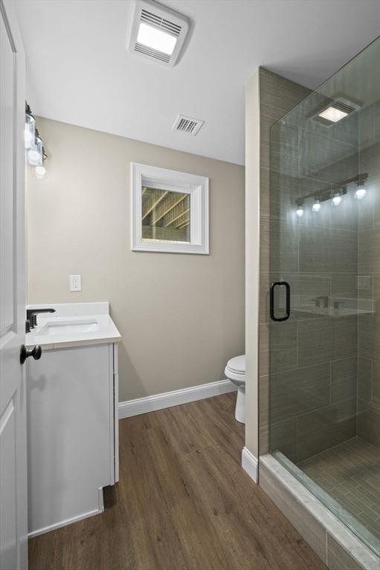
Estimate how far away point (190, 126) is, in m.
1.95
